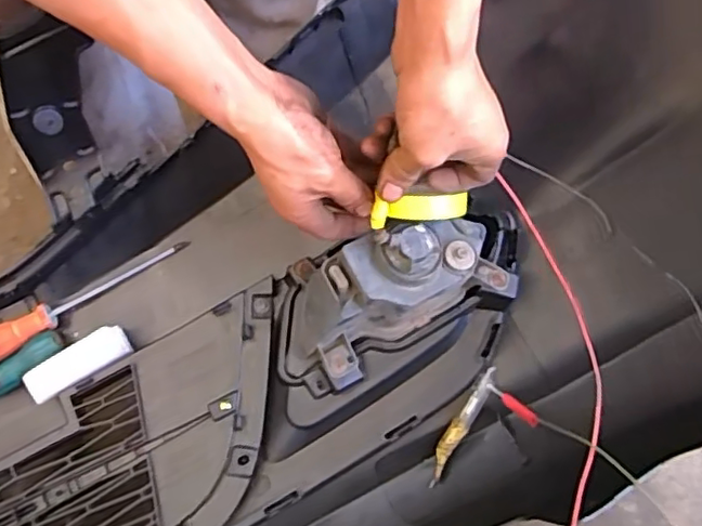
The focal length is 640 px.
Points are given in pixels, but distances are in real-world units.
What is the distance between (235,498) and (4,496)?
0.211 m

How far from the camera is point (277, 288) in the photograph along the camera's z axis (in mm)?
619

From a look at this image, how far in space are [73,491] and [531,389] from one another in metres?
0.418

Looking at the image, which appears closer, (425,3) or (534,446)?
(425,3)

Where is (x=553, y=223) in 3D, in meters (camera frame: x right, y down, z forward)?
(0.178, -0.035, 0.568)

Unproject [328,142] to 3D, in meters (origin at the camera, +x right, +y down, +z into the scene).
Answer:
(-0.015, -0.080, 0.428)

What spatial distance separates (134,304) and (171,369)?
9.9cm

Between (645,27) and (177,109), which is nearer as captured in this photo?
(645,27)

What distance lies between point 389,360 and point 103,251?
324mm

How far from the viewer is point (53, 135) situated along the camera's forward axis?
536 mm

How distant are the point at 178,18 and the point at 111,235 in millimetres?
366

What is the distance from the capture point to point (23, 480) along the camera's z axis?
0.585m

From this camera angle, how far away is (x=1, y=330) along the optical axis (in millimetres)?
619

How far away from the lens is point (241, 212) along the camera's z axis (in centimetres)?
66.6

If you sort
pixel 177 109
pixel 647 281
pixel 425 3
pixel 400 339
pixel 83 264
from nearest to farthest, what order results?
pixel 425 3 < pixel 647 281 < pixel 400 339 < pixel 83 264 < pixel 177 109

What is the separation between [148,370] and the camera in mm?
603

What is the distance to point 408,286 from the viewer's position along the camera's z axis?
0.486 meters

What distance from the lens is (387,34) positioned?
59.0 centimetres

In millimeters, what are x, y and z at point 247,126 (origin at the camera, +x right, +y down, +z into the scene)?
(-64, -85, 398)

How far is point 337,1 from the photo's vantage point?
0.574 metres

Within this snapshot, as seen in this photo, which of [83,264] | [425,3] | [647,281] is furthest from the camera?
[83,264]

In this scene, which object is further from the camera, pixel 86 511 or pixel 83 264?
pixel 83 264

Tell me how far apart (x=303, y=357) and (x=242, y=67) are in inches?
10.72
